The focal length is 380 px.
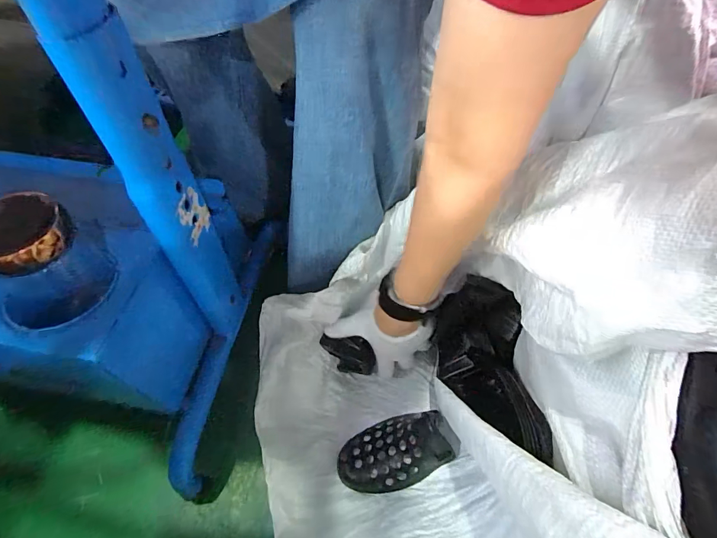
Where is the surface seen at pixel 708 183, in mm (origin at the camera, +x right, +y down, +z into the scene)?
(176, -43, 190)

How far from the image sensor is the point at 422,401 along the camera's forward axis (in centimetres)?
50.3

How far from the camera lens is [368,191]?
1.304 ft

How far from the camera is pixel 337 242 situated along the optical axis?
0.453m

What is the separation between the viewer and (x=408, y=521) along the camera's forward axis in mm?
400

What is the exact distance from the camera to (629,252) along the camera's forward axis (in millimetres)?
215

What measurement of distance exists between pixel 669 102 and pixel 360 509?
21.66 inches

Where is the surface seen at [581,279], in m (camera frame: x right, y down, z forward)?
(0.144, 0.007, 0.244)

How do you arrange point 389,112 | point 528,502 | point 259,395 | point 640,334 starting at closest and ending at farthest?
point 640,334 < point 528,502 < point 389,112 < point 259,395

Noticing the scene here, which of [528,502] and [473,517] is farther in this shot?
[473,517]

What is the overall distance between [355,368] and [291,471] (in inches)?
5.62

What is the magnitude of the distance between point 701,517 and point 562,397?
0.445 ft

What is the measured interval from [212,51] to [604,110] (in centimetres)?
42.4

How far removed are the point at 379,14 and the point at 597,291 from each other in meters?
0.234

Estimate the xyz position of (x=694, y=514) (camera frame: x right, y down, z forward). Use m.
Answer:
(0.185, 0.135, 0.208)

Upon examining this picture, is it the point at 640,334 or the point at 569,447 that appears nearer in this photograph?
the point at 640,334

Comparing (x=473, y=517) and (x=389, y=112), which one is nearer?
(x=389, y=112)

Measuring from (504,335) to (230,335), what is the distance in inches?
13.02

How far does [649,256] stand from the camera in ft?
0.674

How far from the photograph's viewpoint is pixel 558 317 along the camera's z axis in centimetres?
28.5

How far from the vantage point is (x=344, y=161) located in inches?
14.11

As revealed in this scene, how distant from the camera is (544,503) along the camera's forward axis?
0.842 feet

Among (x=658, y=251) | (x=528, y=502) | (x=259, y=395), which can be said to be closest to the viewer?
(x=658, y=251)
